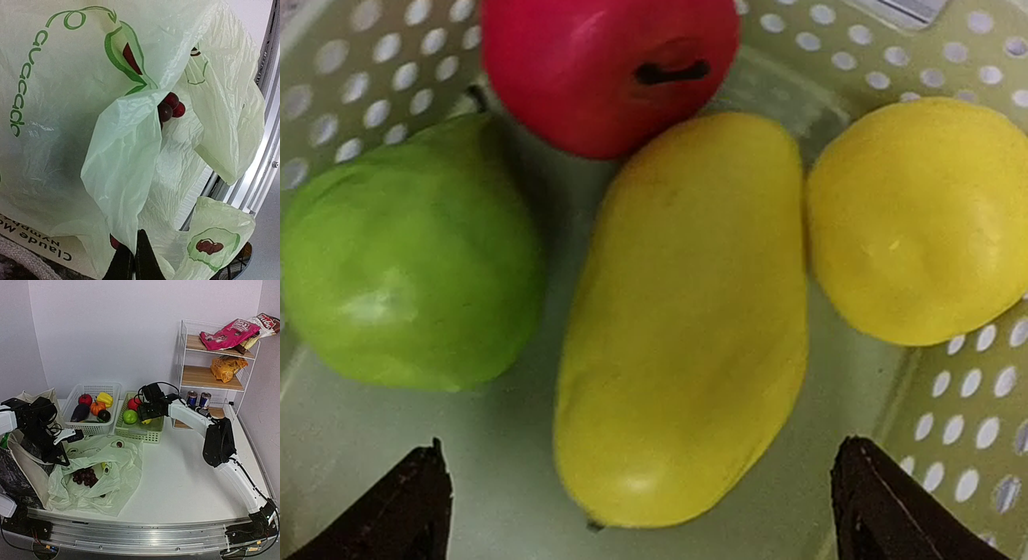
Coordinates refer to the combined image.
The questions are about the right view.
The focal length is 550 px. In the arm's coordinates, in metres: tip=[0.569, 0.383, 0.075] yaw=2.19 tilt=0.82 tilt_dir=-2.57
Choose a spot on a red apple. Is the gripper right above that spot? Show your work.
Red apple: pixel (607, 29)
Going straight down, the gripper lands at: (635, 471)
Gap right in the image ≈ -0.007 m
Gap up in the image ≈ 0.101 m
Image right, in the arm's axes = (cos(yaw), sin(yaw)) = (cos(2.19), sin(2.19)) = (-0.580, 0.814)
Image up, in the arm's axes = (-sin(yaw), cos(yaw)) = (-0.814, -0.580)
Move = gap right × image right + gap up × image up = -0.007 × (-0.580, 0.814) + 0.101 × (-0.814, -0.580) = (-0.078, -0.064) m
New position = tip + move = (0.569, 0.383) + (-0.078, -0.064) = (0.491, 0.319) m
Distance to move = √((-0.078)² + (-0.064)²) = 0.101 m
Lined up (within 0.02 m)? 0.101 ≥ 0.02, so no
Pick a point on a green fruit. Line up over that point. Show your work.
Green fruit: pixel (407, 257)
Going straight down, the gripper lands at: (635, 471)
Gap right in the image ≈ -0.053 m
Gap up in the image ≈ 0.046 m
Image right, in the arm's axes = (cos(yaw), sin(yaw)) = (cos(2.19), sin(2.19)) = (-0.580, 0.814)
Image up, in the arm's axes = (-sin(yaw), cos(yaw)) = (-0.814, -0.580)
Move = gap right × image right + gap up × image up = -0.053 × (-0.580, 0.814) + 0.046 × (-0.814, -0.580) = (-0.007, -0.070) m
New position = tip + move = (0.569, 0.383) + (-0.007, -0.070) = (0.562, 0.313) m
Distance to move = √((-0.007)² + (-0.070)²) = 0.070 m
Lined up before the move (within 0.02 m)? 0.070 ≥ 0.02, so no
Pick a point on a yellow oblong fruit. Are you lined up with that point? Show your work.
Yellow oblong fruit: pixel (686, 315)
Going straight down, the gripper lands at: (635, 471)
Gap right in the image ≈ 0.011 m
Gap up in the image ≈ 0.034 m
Image right, in the arm's axes = (cos(yaw), sin(yaw)) = (cos(2.19), sin(2.19)) = (-0.580, 0.814)
Image up, in the arm's axes = (-sin(yaw), cos(yaw)) = (-0.814, -0.580)
Move = gap right × image right + gap up × image up = 0.011 × (-0.580, 0.814) + 0.034 × (-0.814, -0.580) = (-0.034, -0.011) m
New position = tip + move = (0.569, 0.383) + (-0.034, -0.011) = (0.535, 0.372) m
Distance to move = √((-0.034)² + (-0.011)²) = 0.036 m
Lined up (within 0.02 m)? 0.036 ≥ 0.02, so no
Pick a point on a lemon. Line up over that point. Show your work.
Lemon: pixel (926, 219)
Going straight down, the gripper lands at: (635, 471)
Gap right in the image ≈ 0.074 m
Gap up in the image ≈ 0.055 m
Image right, in the arm's axes = (cos(yaw), sin(yaw)) = (cos(2.19), sin(2.19)) = (-0.580, 0.814)
Image up, in the arm's axes = (-sin(yaw), cos(yaw)) = (-0.814, -0.580)
Move = gap right × image right + gap up × image up = 0.074 × (-0.580, 0.814) + 0.055 × (-0.814, -0.580) = (-0.088, 0.028) m
New position = tip + move = (0.569, 0.383) + (-0.088, 0.028) = (0.481, 0.411) m
Distance to move = √((-0.088)² + 0.028²) = 0.092 m
Lined up before the move (within 0.02 m)? 0.092 ≥ 0.02, so no
